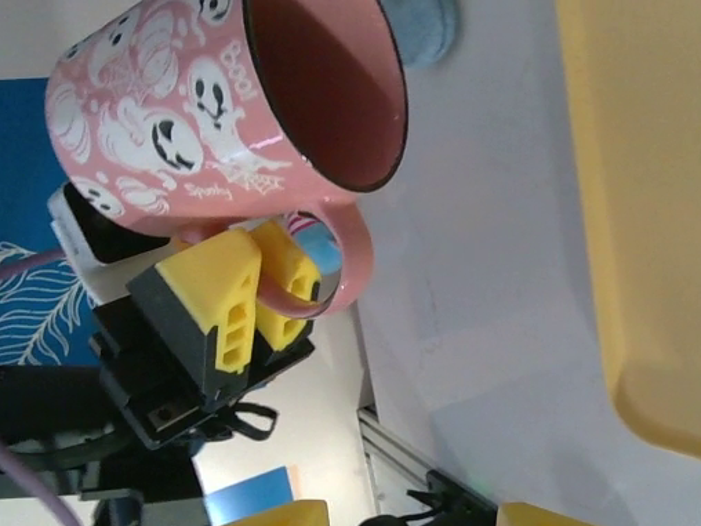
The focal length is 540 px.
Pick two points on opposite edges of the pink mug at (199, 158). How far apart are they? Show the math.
Actual span ≈ 13.6 cm
Opposite edges: (58, 158), (400, 158)
Span in the image = 400 − 58 = 342 px
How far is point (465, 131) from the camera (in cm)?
42.5
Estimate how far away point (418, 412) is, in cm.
63.8
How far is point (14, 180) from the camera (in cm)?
59.0
